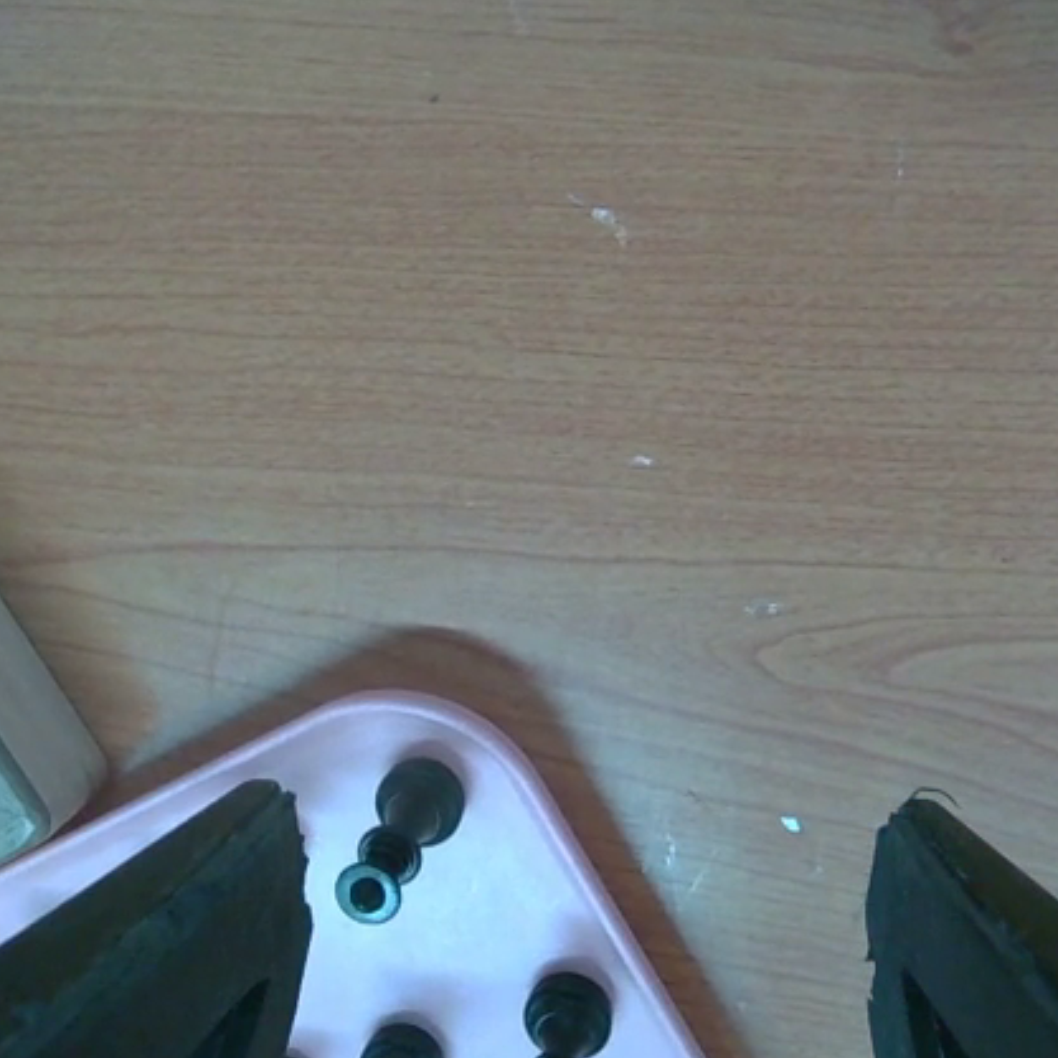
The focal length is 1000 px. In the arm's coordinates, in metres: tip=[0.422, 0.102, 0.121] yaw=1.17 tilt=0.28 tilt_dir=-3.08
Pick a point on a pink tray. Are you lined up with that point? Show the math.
Pink tray: at (508, 904)
Spot straight below the gripper: (668, 560)
Offset right in the image ≈ -0.033 m
Offset up in the image ≈ -0.080 m
Image right, in the arm's axes = (cos(yaw), sin(yaw)) = (cos(1.17), sin(1.17)) = (0.390, 0.921)
Image up, in the arm's axes = (-sin(yaw), cos(yaw)) = (-0.921, 0.390)
Move = offset right × image right + offset up × image up = -0.033 × (0.390, 0.921) + (-0.080) × (-0.921, 0.390) = (0.061, -0.062) m
New position = tip + move = (0.422, 0.102) + (0.061, -0.062) = (0.483, 0.040) m
Length of the move = √(0.061² + (-0.062)²) = 0.087 m
Lined up (within 0.02 m)? 0.087 ≥ 0.02, so no
